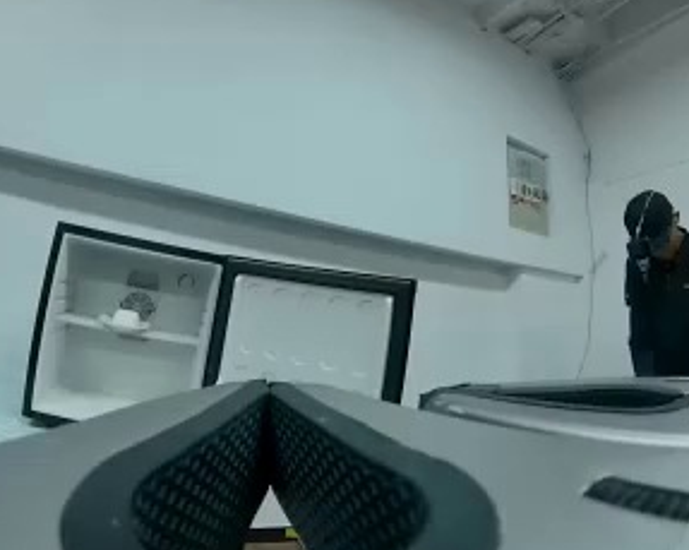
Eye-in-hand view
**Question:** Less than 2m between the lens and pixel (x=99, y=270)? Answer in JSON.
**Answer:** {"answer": true}

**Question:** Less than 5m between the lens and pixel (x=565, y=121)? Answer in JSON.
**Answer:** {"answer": true}

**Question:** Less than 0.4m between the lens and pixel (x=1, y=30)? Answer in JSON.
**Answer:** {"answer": false}

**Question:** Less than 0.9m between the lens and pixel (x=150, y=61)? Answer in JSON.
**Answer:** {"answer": false}

